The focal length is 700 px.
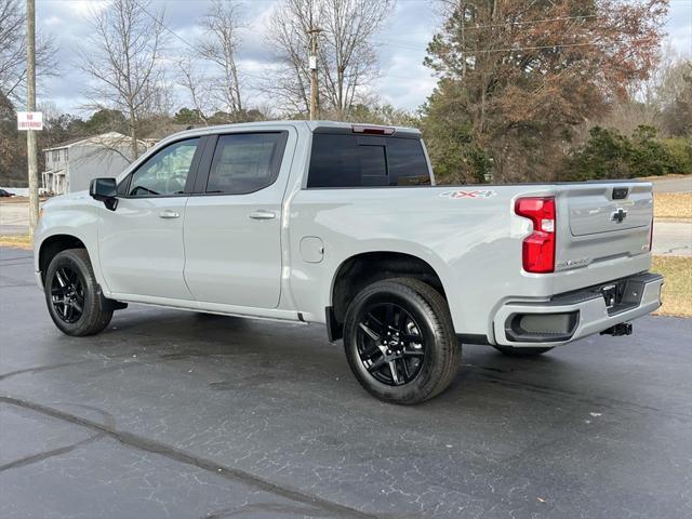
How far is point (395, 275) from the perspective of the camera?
195 inches

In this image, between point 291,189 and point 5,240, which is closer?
point 291,189

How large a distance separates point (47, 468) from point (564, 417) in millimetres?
3113

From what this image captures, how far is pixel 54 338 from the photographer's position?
6.79 m

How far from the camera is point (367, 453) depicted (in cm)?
391

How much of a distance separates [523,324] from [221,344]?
3291mm

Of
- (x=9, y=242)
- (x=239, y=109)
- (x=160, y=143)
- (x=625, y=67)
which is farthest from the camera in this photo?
(x=239, y=109)

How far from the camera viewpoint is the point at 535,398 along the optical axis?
16.1 ft

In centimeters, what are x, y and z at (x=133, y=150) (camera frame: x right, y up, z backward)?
(-1076, 550, -3531)

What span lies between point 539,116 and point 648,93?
4008 centimetres

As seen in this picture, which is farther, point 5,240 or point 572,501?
point 5,240

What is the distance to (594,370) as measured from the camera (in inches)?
222

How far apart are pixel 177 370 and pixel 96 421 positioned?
1263 millimetres

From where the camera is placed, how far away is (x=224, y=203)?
5473 millimetres

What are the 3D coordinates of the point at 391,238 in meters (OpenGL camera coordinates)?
(0.30, 0.14, -4.60)

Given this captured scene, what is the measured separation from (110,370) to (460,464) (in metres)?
3.14

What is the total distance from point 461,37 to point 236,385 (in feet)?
101

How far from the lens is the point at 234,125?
5.74 metres

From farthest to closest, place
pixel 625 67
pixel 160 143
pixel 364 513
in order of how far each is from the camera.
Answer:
1. pixel 625 67
2. pixel 160 143
3. pixel 364 513

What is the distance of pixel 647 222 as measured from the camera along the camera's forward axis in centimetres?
506

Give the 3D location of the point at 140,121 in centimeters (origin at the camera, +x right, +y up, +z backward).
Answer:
(-1014, 678, -3431)

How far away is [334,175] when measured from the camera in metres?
5.43

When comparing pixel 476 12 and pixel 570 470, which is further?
pixel 476 12
